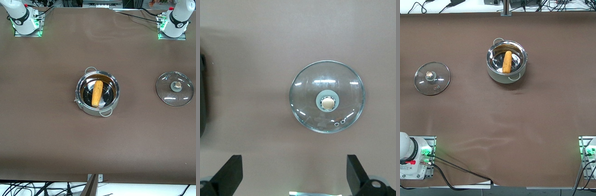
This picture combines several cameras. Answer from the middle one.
1. How far are the fingers' ends from the lid at (327, 95)?
[1] 78 cm
[2] 152 cm
[3] 40 cm
3
